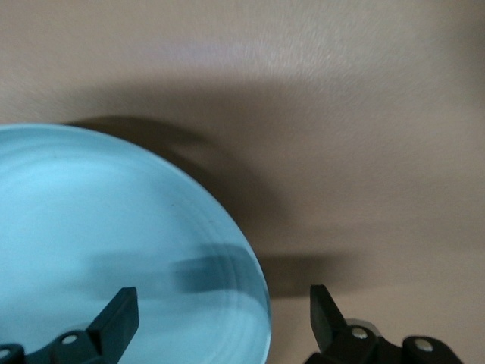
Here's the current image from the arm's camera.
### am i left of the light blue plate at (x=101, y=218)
No.

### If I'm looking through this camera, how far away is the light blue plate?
16.1 centimeters.

